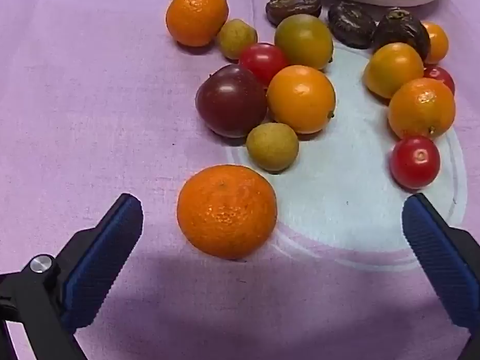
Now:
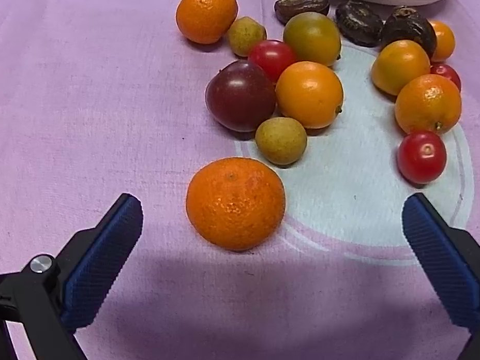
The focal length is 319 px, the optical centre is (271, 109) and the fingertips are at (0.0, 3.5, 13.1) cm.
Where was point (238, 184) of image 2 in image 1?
[229, 193]
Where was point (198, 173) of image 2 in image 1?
[189, 180]
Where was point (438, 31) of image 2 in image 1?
[431, 33]
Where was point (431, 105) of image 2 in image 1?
[425, 109]
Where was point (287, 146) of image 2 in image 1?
[278, 152]
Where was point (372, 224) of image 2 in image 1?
[364, 229]
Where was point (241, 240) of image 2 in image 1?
[232, 249]
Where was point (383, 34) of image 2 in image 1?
[376, 36]
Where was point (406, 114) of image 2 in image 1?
[399, 118]
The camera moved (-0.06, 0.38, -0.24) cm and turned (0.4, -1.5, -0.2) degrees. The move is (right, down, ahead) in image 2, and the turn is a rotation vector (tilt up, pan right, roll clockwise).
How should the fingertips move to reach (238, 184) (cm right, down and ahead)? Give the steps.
Same point in image 1: (229, 193)
Lens distortion: small
Corrected for the turn = (229, 193) rotated by (-0.4, 1.5, 0.2) degrees = (237, 195)
Parallax in y = 195 - 184 = 11 px
Pixels from centre = 195 - 109 = 86 px
Depth = (focal length × move down - pixels from centre × move ahead) / parallax = (319 × 0.38 - 86 × (-0.24)) / 11 = (121.22 - (-20.64)) / 11 = 141.86 / 11 = 12.9 cm
Right of the camera = (x - centre x) × depth / focal length = (238 - 271) × 12.9 / 319 = -1.3 cm
Down from the camera = (y - centre y) × depth / focal length = (184 - 109) × 12.9 / 319 = 3.0 cm
Offset = (right, down, depth) - fingertips = (-1.3, 3.0, 12.9) - (0.0, 3.5, 13.1) = (-1.3, -0.5, -0.2) cm
Between the fingers? yes
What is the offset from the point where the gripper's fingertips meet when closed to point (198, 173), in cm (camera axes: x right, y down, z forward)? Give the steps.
Same point in image 1: (189, 180)
Lens distortion: small
Corrected for the turn = (189, 180) rotated by (-0.4, 1.5, 0.2) degrees = (197, 182)
Parallax in y = 182 - 173 = 9 px, too small to triangulate
Estimated depth ≈ 13.6 cm
Right of the camera = (x - centre x) × depth / focal length = (198 - 271) × 13.6 / 319 = -3.1 cm
Down from the camera = (y - centre y) × depth / focal length = (173 - 109) × 13.6 / 319 = 2.7 cm
Offset = (right, down, depth) - fingertips = (-3.1, 2.7, 13.6) - (0.0, 3.5, 13.1) = (-3.1, -0.8, 0.5) cm
Between the fingers? maybe
